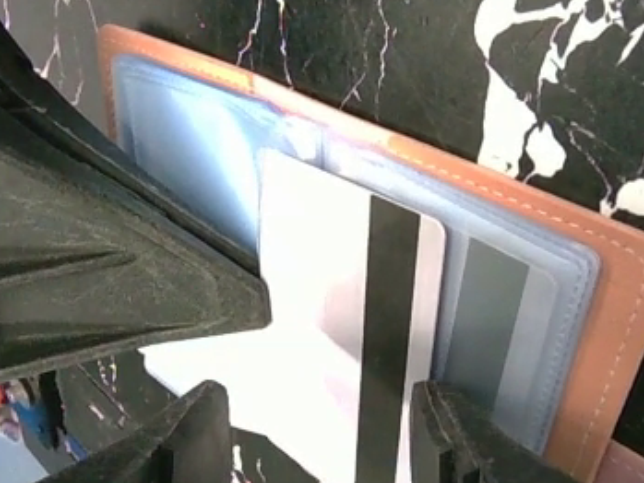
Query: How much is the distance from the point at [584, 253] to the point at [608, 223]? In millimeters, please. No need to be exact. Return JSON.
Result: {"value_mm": 6}
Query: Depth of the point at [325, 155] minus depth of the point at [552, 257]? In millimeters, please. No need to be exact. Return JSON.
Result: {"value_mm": 33}
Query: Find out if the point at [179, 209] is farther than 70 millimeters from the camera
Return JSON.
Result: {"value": true}
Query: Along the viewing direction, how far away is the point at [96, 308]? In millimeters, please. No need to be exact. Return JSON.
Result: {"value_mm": 177}
